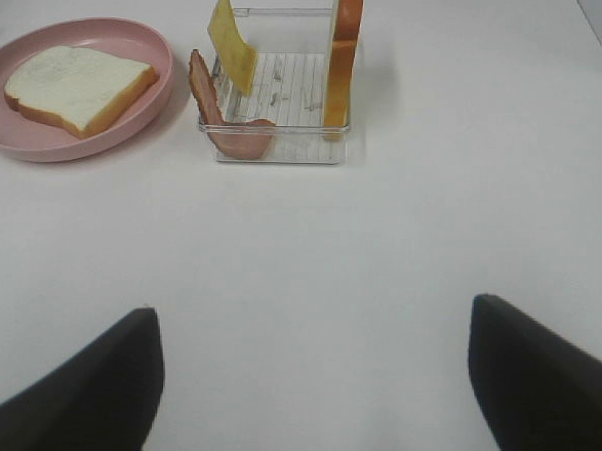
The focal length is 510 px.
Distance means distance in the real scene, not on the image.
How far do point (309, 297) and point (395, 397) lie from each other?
92 mm

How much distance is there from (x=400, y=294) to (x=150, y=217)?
8.51 inches

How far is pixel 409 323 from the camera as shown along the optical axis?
36.9 centimetres

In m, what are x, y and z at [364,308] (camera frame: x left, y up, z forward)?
(-0.047, -0.060, 0.378)

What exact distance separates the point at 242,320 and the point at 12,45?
0.406m

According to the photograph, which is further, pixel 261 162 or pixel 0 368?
pixel 261 162

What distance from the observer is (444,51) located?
1.843 ft

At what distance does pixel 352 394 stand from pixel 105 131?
0.309 metres

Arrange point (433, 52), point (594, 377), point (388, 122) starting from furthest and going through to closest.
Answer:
point (433, 52)
point (388, 122)
point (594, 377)

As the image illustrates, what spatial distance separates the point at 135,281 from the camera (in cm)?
39.9

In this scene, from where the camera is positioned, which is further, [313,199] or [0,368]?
[313,199]

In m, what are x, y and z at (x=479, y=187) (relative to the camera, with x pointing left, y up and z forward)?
(-0.155, 0.034, 0.444)

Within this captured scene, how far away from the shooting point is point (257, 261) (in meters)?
0.406

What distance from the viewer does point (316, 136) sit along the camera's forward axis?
1.465ft

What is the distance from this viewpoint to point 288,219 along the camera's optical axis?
0.430 metres

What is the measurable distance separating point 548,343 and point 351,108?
44.2 centimetres

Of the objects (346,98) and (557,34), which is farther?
(557,34)

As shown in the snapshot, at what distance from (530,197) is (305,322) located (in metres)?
0.223

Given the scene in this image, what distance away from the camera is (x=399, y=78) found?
1.764 feet

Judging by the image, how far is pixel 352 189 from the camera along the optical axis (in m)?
0.448

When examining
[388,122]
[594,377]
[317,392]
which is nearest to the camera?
[594,377]

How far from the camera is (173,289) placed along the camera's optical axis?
1.291ft

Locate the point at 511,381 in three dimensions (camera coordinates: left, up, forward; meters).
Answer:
(-0.040, -0.030, 0.100)
